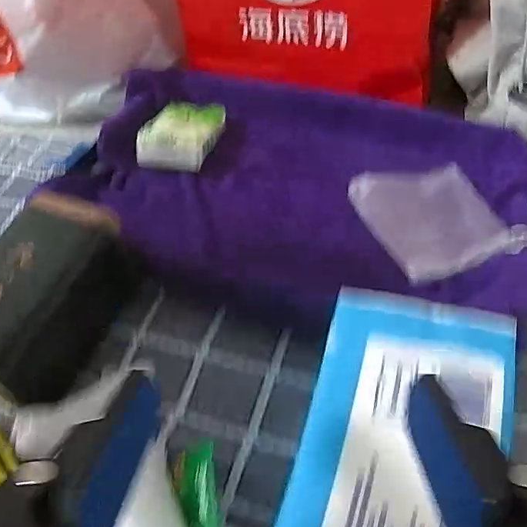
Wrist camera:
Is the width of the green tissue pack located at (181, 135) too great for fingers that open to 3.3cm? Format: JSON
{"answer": true}
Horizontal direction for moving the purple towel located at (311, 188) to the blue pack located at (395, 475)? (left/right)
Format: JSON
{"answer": "right"}
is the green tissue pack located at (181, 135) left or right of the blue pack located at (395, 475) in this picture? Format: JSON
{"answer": "left"}
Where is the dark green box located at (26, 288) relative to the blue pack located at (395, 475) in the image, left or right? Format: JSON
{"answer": "left"}
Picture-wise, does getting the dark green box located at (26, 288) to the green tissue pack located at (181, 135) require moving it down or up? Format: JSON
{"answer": "up"}
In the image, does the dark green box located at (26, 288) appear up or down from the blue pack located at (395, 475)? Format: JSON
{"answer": "up"}
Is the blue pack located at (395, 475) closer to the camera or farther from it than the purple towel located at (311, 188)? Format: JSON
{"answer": "closer"}
